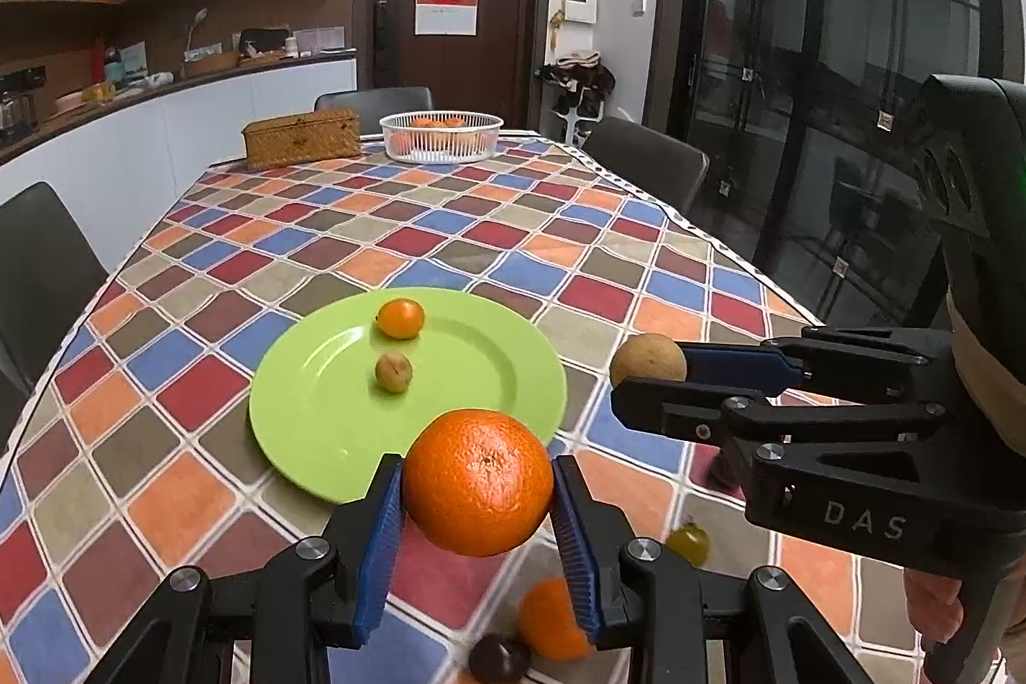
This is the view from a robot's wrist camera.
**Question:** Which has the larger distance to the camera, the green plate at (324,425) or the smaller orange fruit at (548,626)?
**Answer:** green plate

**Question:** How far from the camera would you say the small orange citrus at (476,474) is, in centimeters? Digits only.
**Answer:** 10.4

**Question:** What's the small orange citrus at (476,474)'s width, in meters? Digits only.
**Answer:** 0.039

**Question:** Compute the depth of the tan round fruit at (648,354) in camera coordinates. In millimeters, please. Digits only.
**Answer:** 147

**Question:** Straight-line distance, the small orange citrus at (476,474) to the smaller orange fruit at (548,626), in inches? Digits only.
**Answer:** 4.2

